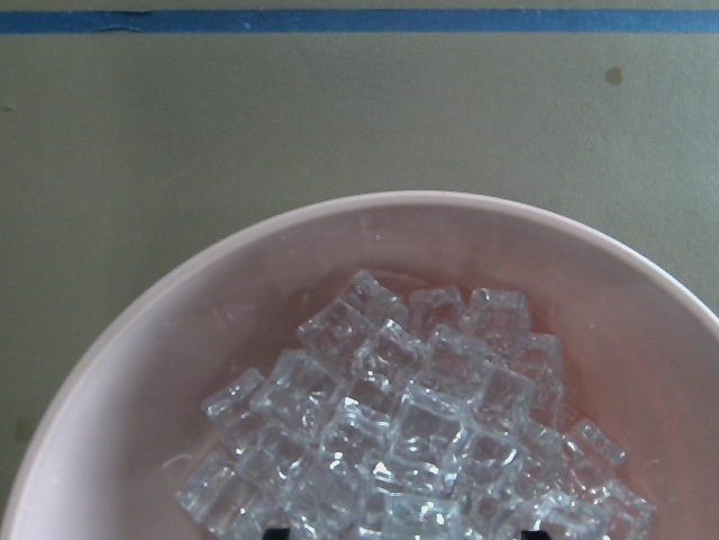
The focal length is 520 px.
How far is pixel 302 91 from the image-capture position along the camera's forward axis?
0.227 metres

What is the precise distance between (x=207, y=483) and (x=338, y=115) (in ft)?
0.513

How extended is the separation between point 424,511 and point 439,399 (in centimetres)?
3.6

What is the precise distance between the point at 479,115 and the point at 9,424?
241 mm

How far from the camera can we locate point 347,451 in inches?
6.90

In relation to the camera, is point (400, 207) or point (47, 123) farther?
point (47, 123)

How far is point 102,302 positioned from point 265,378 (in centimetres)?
8.7

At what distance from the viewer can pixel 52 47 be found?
22.5 cm

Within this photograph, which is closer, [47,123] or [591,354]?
[591,354]

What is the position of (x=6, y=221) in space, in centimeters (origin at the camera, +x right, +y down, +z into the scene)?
(-15.2, -2.0, 22.2)

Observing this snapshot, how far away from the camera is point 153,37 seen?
226 millimetres

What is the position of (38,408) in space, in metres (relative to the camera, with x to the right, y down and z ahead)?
(-0.136, 0.059, 0.219)

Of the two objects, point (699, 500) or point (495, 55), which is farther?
point (495, 55)

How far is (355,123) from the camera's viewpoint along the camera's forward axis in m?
0.227

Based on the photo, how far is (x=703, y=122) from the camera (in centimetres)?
23.2

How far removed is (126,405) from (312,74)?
155 millimetres

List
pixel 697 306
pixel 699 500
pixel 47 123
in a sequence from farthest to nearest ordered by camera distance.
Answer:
1. pixel 47 123
2. pixel 699 500
3. pixel 697 306

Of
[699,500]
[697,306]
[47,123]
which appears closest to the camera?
[697,306]

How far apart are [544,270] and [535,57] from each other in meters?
0.126

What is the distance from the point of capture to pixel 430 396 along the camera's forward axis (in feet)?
0.583

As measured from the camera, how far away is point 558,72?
231 mm

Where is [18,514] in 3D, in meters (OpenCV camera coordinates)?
(-0.081, 0.058, 0.122)

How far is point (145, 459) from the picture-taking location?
16.8 cm
